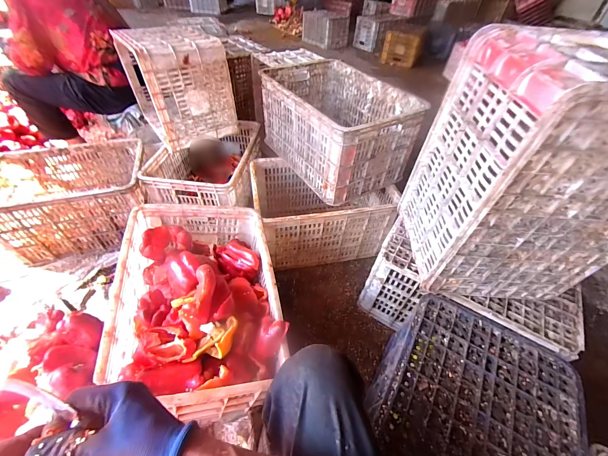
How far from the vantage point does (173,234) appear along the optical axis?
83.8 cm

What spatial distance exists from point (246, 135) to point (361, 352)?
42.50 inches

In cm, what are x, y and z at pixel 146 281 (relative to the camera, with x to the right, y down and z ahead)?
(-46.4, 15.8, 80.1)

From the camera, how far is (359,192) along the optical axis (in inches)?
36.88

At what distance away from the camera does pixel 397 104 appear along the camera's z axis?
0.929m

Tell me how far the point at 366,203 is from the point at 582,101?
3.083 feet

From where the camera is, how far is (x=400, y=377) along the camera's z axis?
22.21 inches

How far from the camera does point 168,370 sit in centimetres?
55.1

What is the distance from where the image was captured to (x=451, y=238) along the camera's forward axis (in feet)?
1.890

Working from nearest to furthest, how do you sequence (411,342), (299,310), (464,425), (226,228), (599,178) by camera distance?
(599,178), (464,425), (411,342), (226,228), (299,310)

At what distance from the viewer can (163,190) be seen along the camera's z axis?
1056 mm

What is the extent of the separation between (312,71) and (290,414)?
46.77 inches

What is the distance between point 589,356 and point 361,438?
1100 millimetres

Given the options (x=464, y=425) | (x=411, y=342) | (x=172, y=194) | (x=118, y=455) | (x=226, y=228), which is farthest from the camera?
(x=172, y=194)

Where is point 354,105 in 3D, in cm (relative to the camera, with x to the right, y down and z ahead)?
(20.7, -50.2, 111.1)

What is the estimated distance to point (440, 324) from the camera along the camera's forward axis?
2.154 feet

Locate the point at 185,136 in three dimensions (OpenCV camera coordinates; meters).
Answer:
(-0.464, -0.359, 1.067)

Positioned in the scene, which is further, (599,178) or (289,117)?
(289,117)

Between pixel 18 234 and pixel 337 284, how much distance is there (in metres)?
1.134

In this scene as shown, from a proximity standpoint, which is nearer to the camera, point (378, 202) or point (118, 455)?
point (118, 455)

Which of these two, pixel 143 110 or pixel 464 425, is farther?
pixel 143 110

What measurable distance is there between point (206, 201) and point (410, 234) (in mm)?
724

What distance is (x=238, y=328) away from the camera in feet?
2.095
